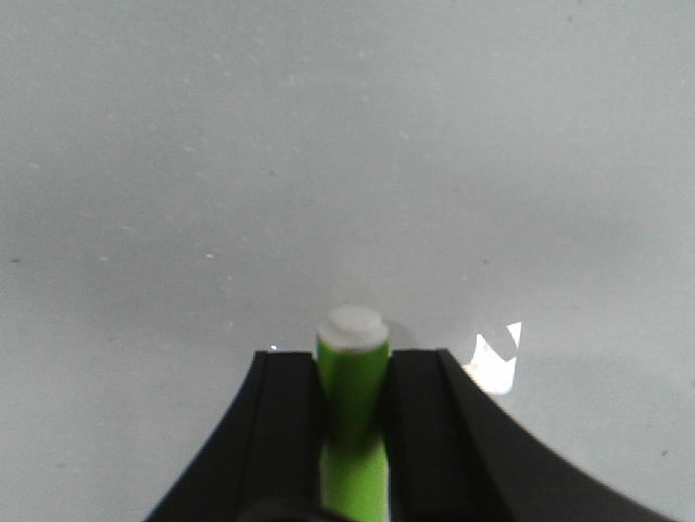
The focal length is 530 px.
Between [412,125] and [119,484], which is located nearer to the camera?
[412,125]

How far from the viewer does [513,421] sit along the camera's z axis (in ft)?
0.285

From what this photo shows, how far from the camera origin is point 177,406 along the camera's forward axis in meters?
0.145

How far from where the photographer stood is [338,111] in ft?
0.402

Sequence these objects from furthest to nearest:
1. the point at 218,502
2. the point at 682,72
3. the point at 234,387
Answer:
1. the point at 234,387
2. the point at 682,72
3. the point at 218,502

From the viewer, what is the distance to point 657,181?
0.406 feet

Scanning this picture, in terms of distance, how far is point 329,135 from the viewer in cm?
12.4

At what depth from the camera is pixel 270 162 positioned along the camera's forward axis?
0.415 ft

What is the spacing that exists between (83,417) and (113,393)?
0.012m

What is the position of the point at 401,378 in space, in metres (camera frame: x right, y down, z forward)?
(0.011, 0.025, 0.103)

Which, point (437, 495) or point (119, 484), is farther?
point (119, 484)

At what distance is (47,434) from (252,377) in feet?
0.279

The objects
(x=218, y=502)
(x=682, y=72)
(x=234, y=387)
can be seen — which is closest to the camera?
(x=218, y=502)

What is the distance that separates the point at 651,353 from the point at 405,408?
77 mm

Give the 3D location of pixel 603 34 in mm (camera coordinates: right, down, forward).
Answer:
(56, -46, 116)

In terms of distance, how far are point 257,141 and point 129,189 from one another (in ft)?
0.110

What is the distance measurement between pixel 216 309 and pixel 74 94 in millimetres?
60

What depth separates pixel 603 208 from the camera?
126 millimetres

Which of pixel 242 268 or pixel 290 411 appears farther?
pixel 242 268

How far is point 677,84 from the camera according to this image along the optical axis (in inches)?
4.64

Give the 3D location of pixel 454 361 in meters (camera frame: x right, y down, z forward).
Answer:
(0.022, 0.022, 0.106)

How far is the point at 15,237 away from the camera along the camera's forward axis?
134mm
